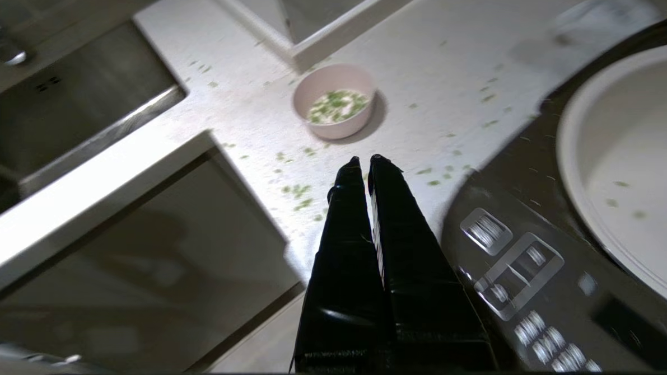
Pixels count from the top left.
> Which is the more faraway one, the bowl near (335, 103) or the surface at (581, 309)?
bowl near (335, 103)
> Which is the more faraway one, the surface at (455, 101) or the surface at (648, 162)?
surface at (455, 101)
> Which is the more faraway one, the surface at (405, 113) or the surface at (541, 230)?
surface at (405, 113)
> Which is the more faraway one, the surface at (102, 106) or the surface at (169, 199)?
surface at (102, 106)
> Any idea how far the surface at (541, 230) is from the bowl near (335, 103) (inches)? Number only.
15.9
